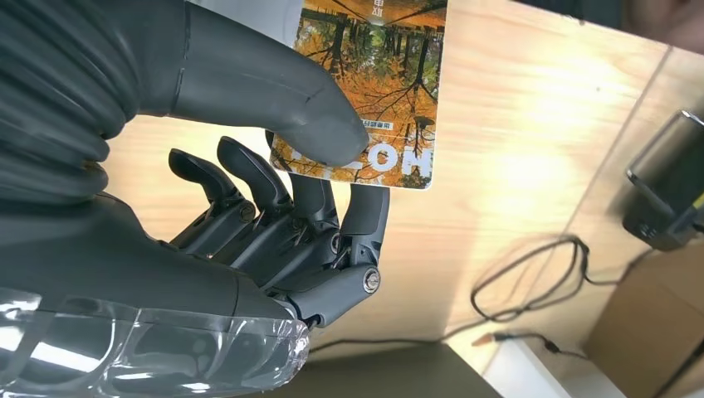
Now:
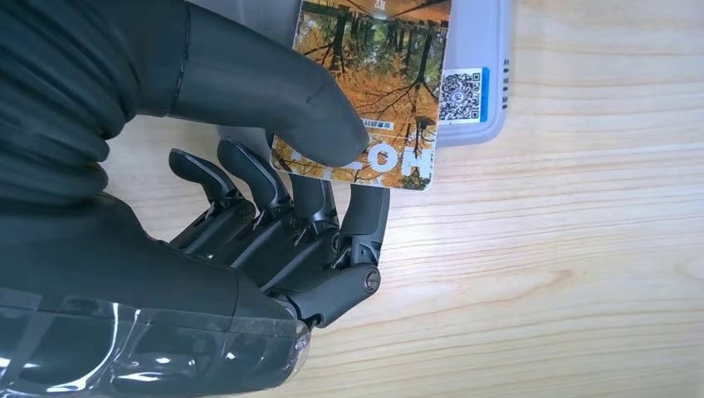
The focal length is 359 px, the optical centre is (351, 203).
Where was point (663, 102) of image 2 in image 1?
[467, 109]
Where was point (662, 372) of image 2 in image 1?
[435, 272]
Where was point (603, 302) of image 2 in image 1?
[410, 226]
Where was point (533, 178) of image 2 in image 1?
hidden
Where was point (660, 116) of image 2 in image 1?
[464, 117]
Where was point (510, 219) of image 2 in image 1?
hidden
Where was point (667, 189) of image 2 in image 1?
[459, 163]
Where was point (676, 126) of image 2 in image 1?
[471, 125]
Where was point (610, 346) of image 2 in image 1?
[410, 253]
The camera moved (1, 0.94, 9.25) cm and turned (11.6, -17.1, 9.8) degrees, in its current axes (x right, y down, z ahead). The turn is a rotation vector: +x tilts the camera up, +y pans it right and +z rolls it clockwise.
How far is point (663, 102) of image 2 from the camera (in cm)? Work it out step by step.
In image 1: (467, 109)
Lens distortion: small
Without the rotation = (467, 109) rotated by (-11.6, 17.1, -9.8) degrees = (579, 146)
Parallax in x = 579 - 663 = -84 px
Pixels from centre = 579 - 351 = 228 px
Depth = (focal length * move right - pixels from centre * move ahead) / parallax = (359 * 1 - 228 * 9.25) / (-84) = (359 - 2109) / (-84) = -1750 / (-84) = 20.8 cm
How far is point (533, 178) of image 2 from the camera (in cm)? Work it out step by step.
In image 1: hidden, so can't triangulate
Depth by eye ≈ 20.5 cm
